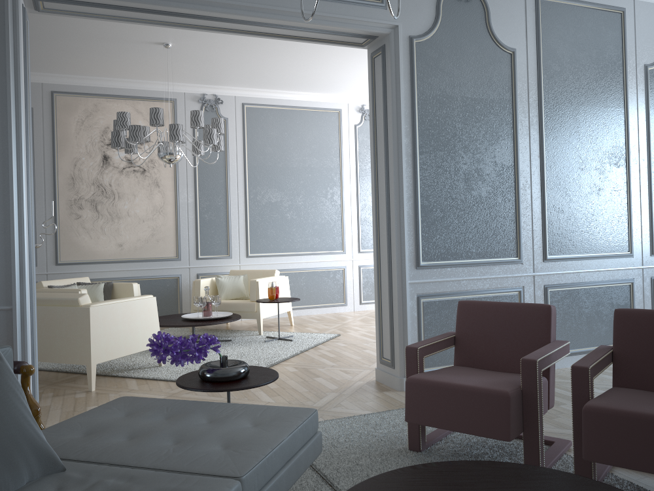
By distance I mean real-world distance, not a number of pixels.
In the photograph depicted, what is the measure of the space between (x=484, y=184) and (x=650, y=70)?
179 cm

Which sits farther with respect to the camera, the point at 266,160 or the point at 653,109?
the point at 266,160

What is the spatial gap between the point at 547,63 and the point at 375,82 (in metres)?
1.25

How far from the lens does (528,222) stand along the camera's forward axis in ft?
12.8

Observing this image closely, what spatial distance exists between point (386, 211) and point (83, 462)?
2.42 metres

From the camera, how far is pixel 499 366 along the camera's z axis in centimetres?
263

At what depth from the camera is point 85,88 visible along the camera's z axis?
6.23 metres

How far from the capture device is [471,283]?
147 inches

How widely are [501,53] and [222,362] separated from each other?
278 centimetres

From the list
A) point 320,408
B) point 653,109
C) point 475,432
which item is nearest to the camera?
point 475,432

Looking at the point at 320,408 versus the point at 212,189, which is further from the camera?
the point at 212,189

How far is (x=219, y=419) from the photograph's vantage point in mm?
1915

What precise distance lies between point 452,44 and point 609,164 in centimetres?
152

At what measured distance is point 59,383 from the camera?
4005 millimetres

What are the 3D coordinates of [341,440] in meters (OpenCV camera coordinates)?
(0.06, 0.90, 2.69)

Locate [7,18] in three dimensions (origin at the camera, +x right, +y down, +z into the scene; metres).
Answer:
(-1.51, -1.08, 2.73)

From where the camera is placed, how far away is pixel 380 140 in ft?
12.1

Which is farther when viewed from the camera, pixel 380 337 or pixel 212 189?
pixel 212 189

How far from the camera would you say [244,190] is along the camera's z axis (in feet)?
22.6

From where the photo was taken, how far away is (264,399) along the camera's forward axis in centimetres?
346

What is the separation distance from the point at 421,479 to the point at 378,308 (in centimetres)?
208

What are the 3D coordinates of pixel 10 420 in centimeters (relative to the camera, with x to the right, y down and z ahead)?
(-76, 42, 140)

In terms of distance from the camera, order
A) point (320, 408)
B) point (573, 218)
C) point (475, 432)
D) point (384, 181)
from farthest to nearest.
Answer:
point (573, 218) > point (384, 181) > point (320, 408) > point (475, 432)
